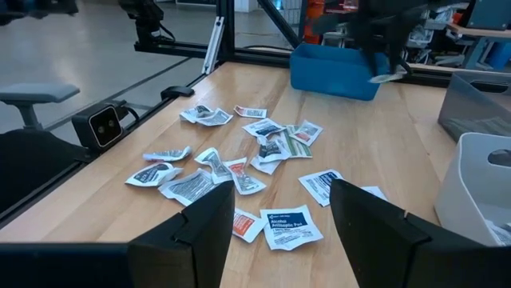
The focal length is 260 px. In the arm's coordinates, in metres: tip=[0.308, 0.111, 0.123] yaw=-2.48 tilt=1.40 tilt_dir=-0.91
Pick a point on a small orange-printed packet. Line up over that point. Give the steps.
Small orange-printed packet: pixel (249, 224)
Spot straight below the gripper: below the image
Gap right in the image ≈ -0.018 m
Gap up in the image ≈ 0.090 m
Image right, in the arm's axes = (cos(yaw), sin(yaw)) = (cos(-2.48), sin(-2.48)) = (-0.789, -0.614)
Image up, in the arm's axes = (-sin(yaw), cos(yaw)) = (0.614, -0.789)
Move = gap right * image right + gap up * image up = -0.018 * (-0.789, -0.614) + 0.090 * (0.614, -0.789) = (0.069, -0.060) m
Goal = tip + move = (0.308, 0.111) + (0.069, -0.060) = (0.377, 0.051) m
Length of the move = sqrt(0.069^2 + (-0.060)^2) = 0.091 m
Lined up to begin with (within 0.02 m)? 0.091 >= 0.02, so no
